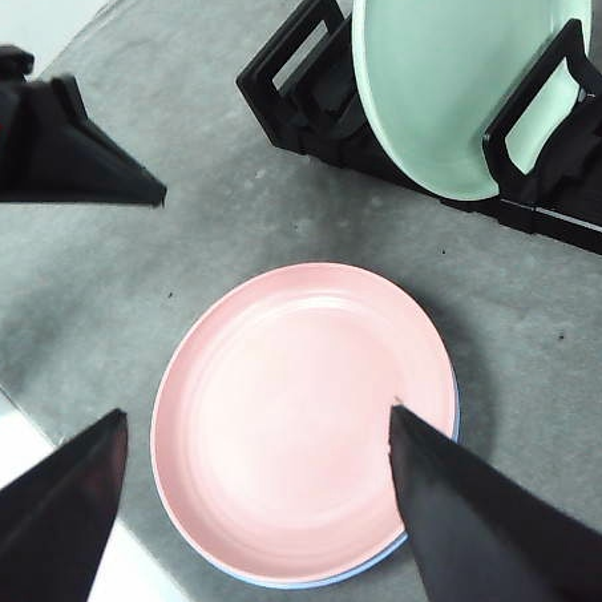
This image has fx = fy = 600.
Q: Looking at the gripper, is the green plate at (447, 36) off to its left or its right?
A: right
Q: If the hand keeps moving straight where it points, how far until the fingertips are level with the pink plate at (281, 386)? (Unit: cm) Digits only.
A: 25.3
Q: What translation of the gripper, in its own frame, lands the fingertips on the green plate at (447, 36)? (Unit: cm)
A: 11.7 to the right; 8.0 up; 29.5 forward
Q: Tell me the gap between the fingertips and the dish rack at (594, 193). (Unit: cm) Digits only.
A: 34.5
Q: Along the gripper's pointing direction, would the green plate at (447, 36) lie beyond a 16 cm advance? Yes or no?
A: yes
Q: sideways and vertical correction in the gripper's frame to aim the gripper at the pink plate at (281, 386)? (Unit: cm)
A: 1.7 to the right; 14.2 down
